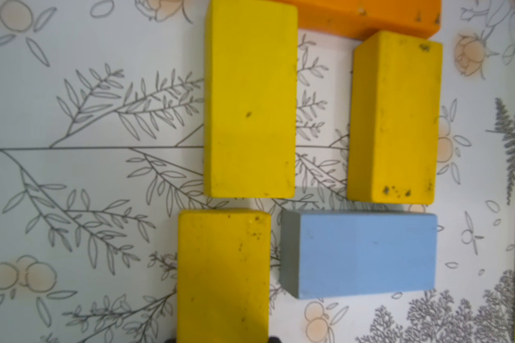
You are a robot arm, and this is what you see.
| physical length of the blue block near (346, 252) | 6.2 cm |
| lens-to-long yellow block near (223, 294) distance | 8.5 cm |
